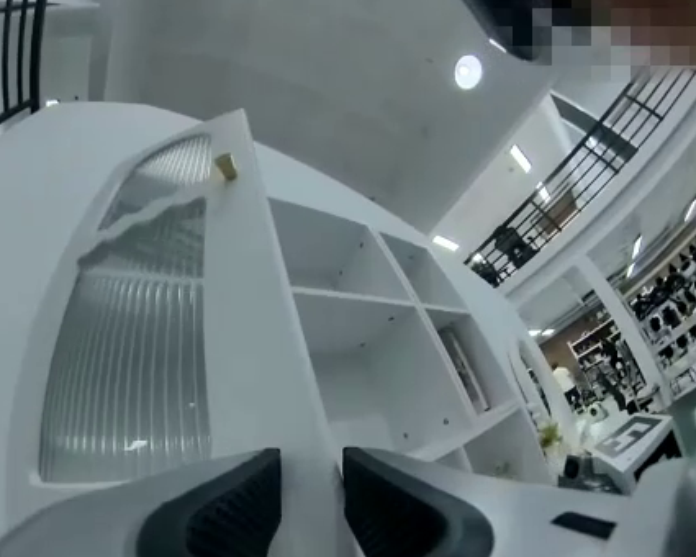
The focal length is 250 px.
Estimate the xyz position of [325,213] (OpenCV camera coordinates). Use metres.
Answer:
(-0.062, -0.184, 0.702)

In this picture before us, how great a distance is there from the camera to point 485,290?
2065 millimetres

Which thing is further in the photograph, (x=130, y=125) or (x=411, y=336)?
(x=130, y=125)

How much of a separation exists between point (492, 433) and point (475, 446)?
0.251 feet

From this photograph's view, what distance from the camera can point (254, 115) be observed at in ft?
11.791

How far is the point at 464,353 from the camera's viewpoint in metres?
0.751

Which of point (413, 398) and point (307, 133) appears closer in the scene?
point (413, 398)

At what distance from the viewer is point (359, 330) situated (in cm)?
60.5

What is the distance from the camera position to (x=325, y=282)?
86.1 cm

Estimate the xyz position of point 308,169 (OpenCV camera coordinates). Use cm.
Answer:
(-26.3, -78.7, 173.9)

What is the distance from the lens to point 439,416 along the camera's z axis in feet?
1.592

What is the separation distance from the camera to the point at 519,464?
0.531m

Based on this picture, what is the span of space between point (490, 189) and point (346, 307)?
265.06 inches

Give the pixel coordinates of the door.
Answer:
[138, 338]

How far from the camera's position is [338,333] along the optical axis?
58.1 cm

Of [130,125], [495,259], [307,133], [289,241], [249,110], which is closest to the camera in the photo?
[289,241]

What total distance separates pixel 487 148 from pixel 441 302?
556.4 cm

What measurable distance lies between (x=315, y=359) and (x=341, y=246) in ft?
1.222
